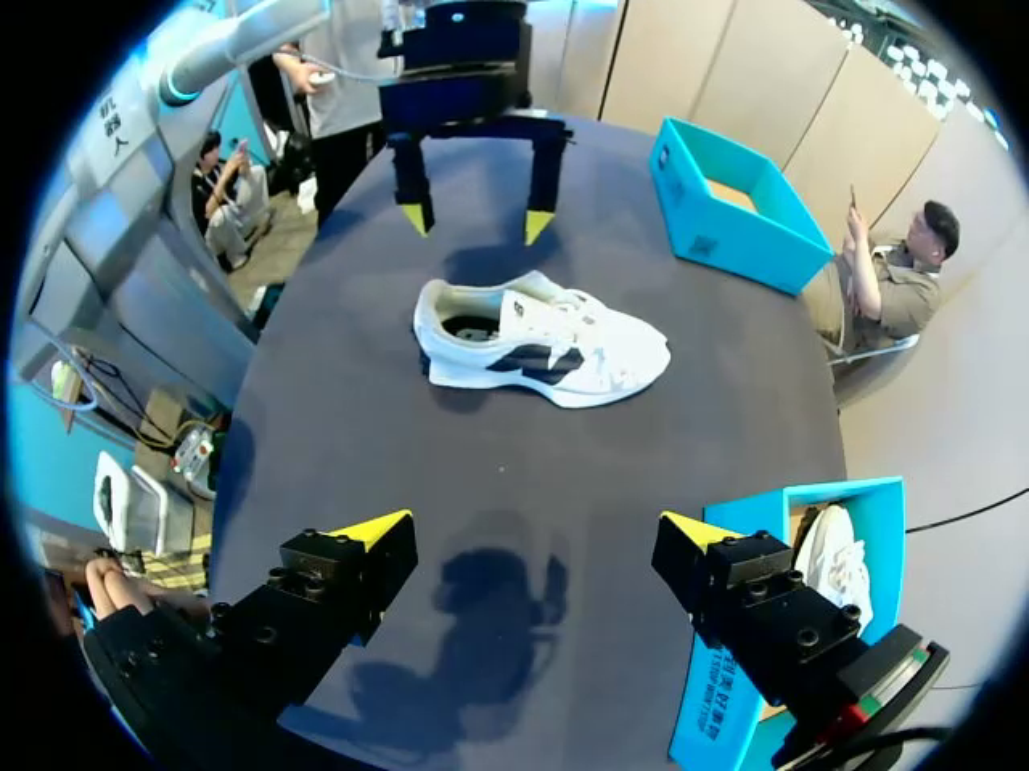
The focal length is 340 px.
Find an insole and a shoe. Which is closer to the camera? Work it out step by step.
Insole: pixel (467, 328), depth ≈ 37.5 cm
Shoe: pixel (549, 338), depth ≈ 31.9 cm
Comparison: 31.9 < 37.5
Closer: shoe
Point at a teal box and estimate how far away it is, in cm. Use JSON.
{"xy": [774, 244], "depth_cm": 43.1}
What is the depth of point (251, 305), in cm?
86.5
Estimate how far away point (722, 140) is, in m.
0.54
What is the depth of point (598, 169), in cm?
60.7
